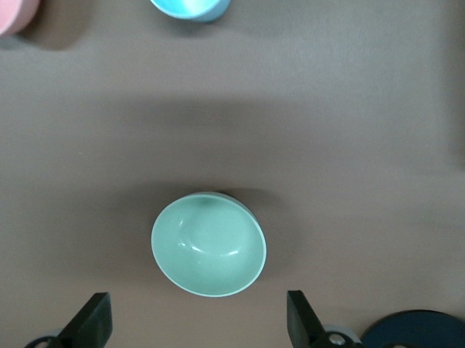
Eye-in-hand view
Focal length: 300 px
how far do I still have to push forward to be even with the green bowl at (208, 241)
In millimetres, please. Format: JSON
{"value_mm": 229}

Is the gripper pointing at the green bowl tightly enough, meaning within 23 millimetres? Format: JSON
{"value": false}

